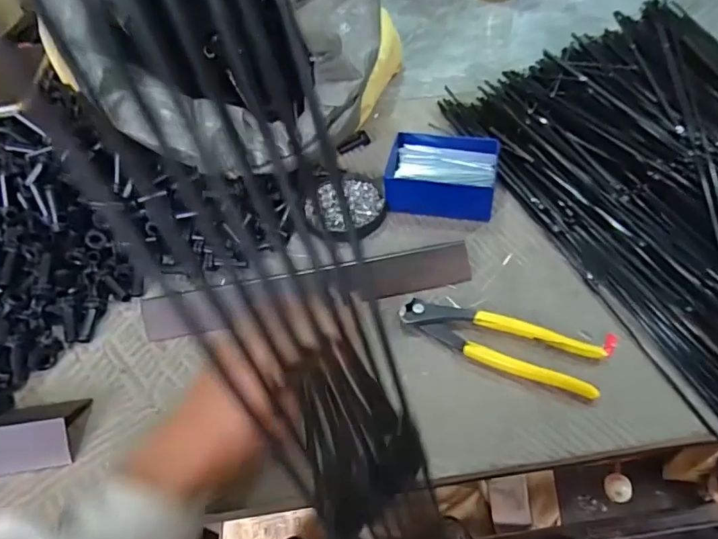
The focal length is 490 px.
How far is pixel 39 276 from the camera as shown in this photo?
46.2cm

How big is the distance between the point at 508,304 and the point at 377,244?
0.141m

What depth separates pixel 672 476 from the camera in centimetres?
93.5

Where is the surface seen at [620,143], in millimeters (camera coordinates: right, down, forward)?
(271, -131, 476)

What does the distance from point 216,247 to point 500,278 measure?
27.0 centimetres

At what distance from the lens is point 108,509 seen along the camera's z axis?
0.251m

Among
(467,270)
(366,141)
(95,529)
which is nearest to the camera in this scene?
(95,529)

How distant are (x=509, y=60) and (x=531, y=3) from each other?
0.221m

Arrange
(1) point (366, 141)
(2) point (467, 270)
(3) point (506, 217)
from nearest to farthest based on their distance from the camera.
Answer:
(2) point (467, 270)
(3) point (506, 217)
(1) point (366, 141)

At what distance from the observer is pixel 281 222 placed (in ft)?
1.626

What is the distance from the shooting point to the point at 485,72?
26.18 inches

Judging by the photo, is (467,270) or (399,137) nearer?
(467,270)

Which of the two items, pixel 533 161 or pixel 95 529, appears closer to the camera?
pixel 95 529

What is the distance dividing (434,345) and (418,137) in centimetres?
23.5

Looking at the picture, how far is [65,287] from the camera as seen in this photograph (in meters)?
0.457

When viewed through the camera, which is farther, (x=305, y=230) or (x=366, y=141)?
(x=366, y=141)

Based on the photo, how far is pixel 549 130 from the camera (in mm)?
513

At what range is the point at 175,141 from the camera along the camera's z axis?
1.589 ft

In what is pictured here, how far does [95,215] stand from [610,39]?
1.933 ft

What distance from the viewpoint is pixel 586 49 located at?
1.827 ft

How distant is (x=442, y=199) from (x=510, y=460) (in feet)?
0.841

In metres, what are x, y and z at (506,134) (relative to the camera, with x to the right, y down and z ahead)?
(0.166, -0.151, 0.530)

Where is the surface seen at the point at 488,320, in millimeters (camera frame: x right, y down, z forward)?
(109, 43, 396)
